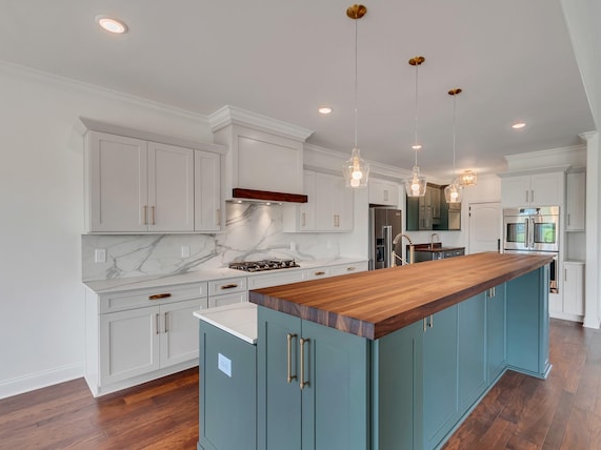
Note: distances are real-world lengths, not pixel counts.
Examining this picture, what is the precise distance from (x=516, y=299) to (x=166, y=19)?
3523mm

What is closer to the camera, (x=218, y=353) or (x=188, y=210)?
(x=218, y=353)

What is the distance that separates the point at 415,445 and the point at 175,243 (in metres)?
2.82

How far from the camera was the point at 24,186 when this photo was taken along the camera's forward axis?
104 inches

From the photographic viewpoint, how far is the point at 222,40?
213 centimetres

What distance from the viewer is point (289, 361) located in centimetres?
131

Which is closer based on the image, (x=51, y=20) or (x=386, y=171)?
(x=51, y=20)

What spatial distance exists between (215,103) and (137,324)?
215cm

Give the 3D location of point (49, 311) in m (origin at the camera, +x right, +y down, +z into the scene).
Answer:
(-2.11, 0.73, 2.76)

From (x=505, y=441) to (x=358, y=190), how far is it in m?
3.65

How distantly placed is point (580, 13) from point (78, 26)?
3.14m

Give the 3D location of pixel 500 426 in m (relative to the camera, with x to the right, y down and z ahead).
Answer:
(1.37, 1.38, 2.17)

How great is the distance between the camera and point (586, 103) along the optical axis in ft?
10.0

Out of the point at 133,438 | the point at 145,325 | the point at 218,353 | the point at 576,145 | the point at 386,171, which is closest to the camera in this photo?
the point at 218,353

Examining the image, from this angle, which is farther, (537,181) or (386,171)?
(386,171)

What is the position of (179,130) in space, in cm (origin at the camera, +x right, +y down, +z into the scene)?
(-128, -100, 343)

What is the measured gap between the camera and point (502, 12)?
1.79 m

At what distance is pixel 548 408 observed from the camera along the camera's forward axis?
2367 mm

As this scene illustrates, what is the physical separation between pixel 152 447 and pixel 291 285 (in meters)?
1.42

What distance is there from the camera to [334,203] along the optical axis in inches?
185

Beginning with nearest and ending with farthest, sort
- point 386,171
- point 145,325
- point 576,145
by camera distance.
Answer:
point 145,325, point 576,145, point 386,171

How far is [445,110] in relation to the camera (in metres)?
3.28

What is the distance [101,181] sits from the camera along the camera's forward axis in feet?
8.86
